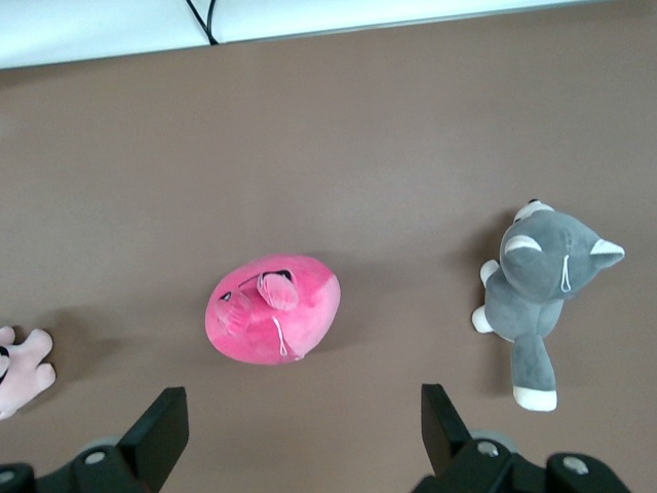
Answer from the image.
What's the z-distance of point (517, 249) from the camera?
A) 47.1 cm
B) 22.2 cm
A)
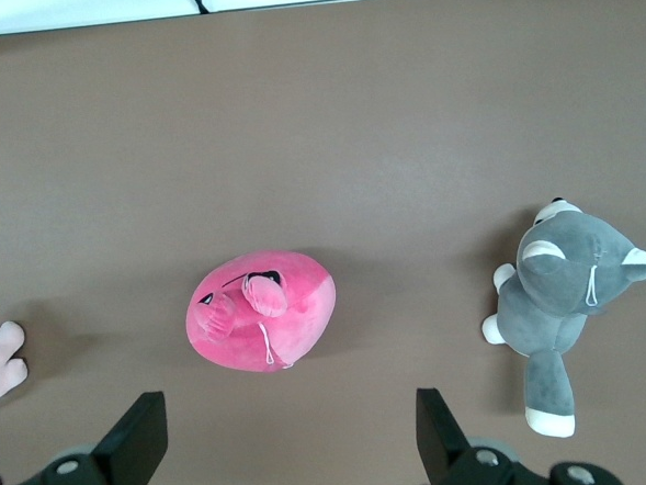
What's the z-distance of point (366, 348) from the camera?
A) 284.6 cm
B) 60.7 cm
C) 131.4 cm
B)
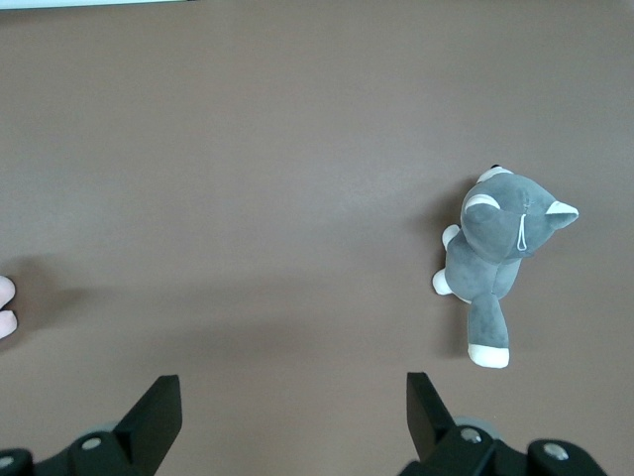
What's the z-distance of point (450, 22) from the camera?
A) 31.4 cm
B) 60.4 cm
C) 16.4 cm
B)
